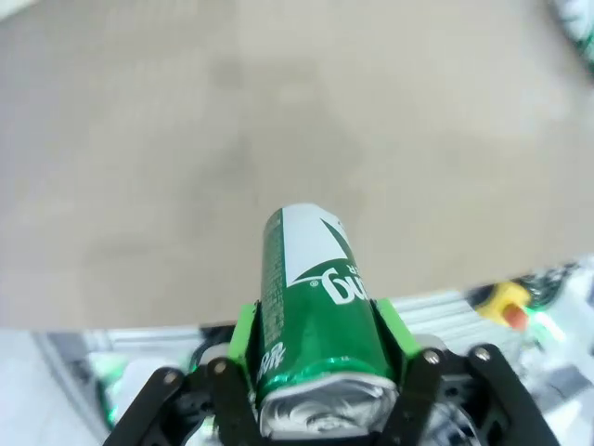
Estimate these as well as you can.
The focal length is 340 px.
How far away from the viewer does pixel 51,343 sit?
A: 1339 mm
B: 2402 mm
Answer: A: 1339 mm
camera to pixel 548,197 distance pls
A: 320 mm
B: 188 mm
Answer: A: 320 mm
Relative to pixel 331,270, how far back does pixel 122,115 sit?
A: 97 mm
B: 68 mm
Answer: A: 97 mm
Estimate depth: pixel 29,328.
A: 179 mm
B: 303 mm
Answer: B: 303 mm
What depth does the camera see pixel 72,281 at?
A: 288 mm
B: 144 mm
Answer: A: 288 mm
